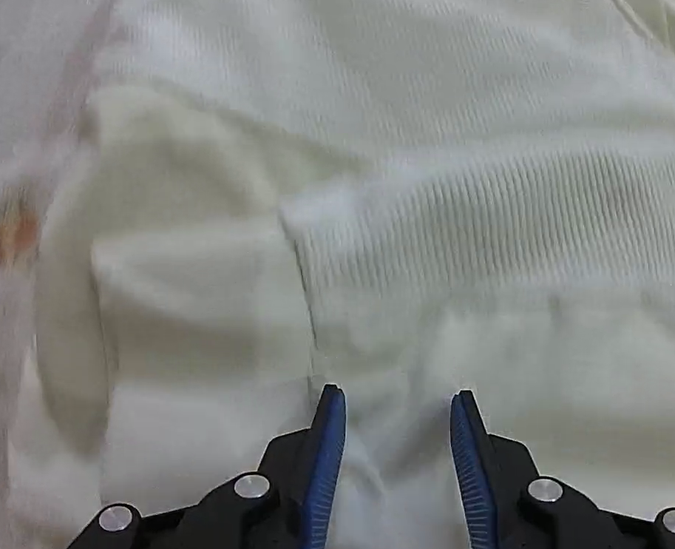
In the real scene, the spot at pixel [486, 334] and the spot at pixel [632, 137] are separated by 10.0 centimeters, point to point.
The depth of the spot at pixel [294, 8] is 15.9 centimeters.
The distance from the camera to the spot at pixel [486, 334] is 13.4 centimeters.
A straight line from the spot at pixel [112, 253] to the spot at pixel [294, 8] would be 11.5 centimeters long.
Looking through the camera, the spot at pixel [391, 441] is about 13.0 centimeters away.
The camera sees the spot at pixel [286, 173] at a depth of 14.6 centimeters.
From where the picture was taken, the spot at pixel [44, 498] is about 13.1 centimeters away.
